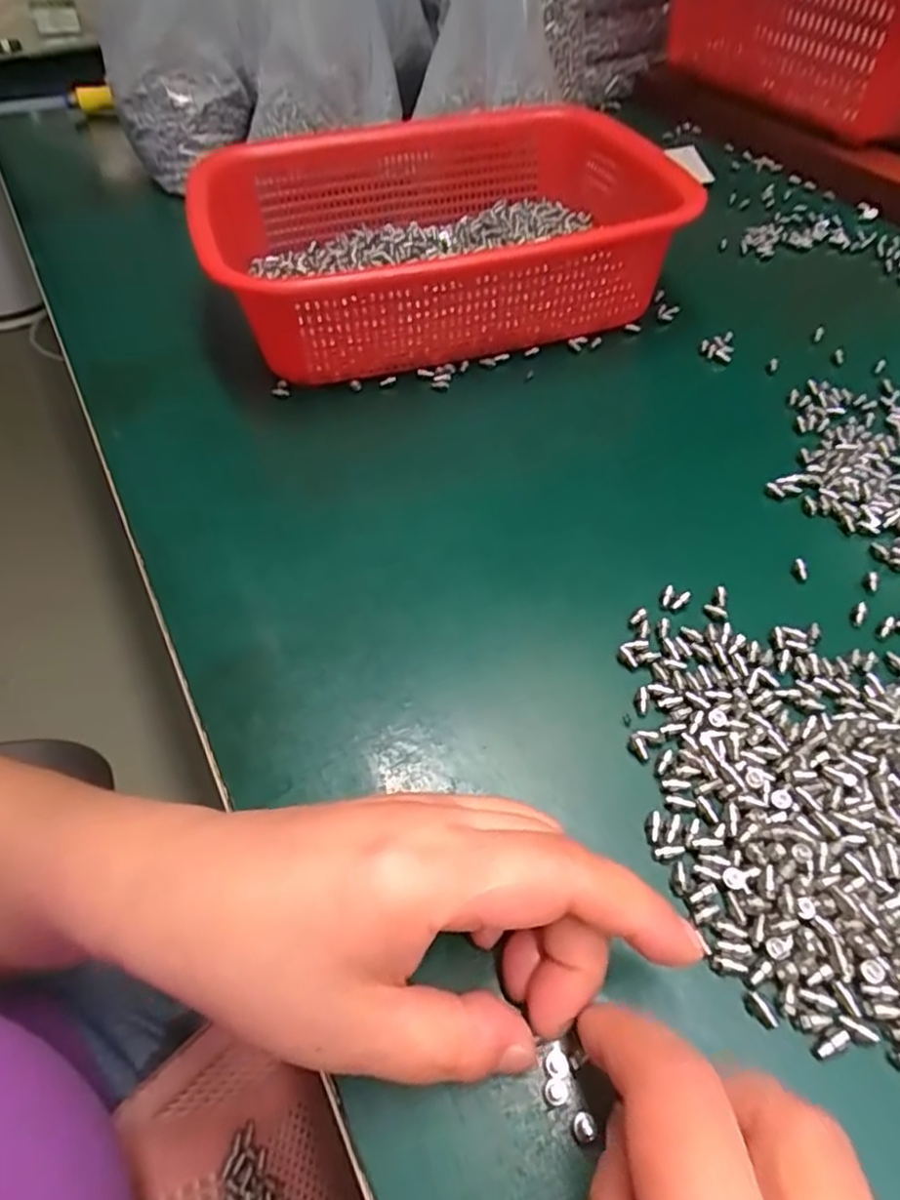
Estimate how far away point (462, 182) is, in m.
0.388
